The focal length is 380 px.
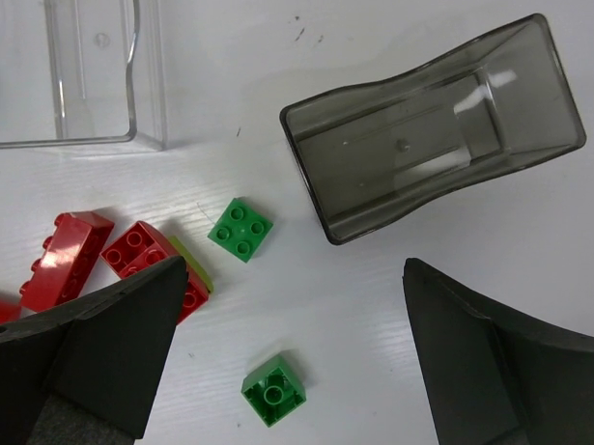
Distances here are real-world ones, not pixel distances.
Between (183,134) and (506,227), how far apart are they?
24.4 cm

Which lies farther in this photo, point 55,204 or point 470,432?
point 55,204

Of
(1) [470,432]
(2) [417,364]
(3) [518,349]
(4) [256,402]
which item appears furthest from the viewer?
(2) [417,364]

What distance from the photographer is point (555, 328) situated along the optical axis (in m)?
0.08

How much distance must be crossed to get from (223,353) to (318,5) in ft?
0.84

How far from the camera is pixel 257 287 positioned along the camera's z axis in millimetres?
271

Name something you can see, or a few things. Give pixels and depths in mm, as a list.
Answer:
- darker green brick (273, 389): 262 mm
- smoky grey tray (424, 134): 269 mm
- bright green brick (240, 230): 248 mm

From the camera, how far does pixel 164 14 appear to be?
0.26 m

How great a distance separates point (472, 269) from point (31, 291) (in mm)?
296

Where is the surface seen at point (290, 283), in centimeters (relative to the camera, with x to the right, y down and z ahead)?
(-0.5, 4.3, 27.2)

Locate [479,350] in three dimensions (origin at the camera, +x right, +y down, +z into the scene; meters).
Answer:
(0.040, 0.028, 0.083)

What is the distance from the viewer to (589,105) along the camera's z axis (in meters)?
0.27

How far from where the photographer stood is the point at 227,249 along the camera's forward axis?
0.25 m

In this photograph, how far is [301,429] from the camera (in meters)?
0.28

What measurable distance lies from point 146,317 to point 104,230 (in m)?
0.16

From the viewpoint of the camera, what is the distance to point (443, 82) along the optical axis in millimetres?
268

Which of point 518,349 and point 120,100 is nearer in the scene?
point 518,349

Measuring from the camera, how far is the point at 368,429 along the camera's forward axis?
0.920ft
